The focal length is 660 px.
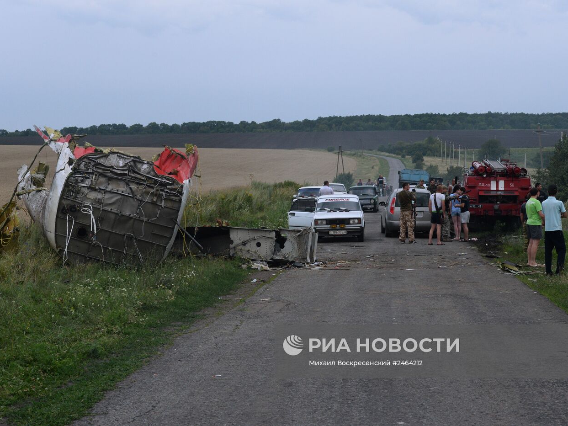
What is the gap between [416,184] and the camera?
43.0 metres

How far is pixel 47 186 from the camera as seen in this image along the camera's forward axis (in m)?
35.0

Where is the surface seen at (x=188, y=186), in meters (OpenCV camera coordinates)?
(-2.11, -0.59, 14.65)

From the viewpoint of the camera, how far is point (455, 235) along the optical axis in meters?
22.3

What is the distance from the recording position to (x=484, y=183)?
74.2 ft

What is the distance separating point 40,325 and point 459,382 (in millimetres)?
5325

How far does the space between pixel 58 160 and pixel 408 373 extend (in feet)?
34.6

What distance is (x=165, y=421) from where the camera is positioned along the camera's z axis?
5183 millimetres

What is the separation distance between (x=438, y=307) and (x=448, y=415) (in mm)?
4832

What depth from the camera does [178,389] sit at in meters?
6.06

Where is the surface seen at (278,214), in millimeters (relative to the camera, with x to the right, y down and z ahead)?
(-267, 51, 29515)

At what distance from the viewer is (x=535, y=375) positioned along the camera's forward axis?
625 cm

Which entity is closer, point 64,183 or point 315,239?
point 64,183

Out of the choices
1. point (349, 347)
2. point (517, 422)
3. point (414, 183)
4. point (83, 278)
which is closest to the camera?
point (517, 422)

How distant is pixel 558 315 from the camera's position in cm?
925

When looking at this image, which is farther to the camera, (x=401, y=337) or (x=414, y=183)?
(x=414, y=183)

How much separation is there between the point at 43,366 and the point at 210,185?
142ft

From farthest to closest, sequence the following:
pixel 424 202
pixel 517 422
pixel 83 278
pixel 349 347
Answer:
pixel 424 202 → pixel 83 278 → pixel 349 347 → pixel 517 422

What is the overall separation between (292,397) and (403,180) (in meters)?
40.0

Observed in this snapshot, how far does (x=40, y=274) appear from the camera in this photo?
11.8 m

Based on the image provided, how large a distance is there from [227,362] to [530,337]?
3612mm

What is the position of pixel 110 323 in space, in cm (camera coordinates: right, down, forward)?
(-233, 149, 885)

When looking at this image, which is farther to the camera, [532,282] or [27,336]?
[532,282]
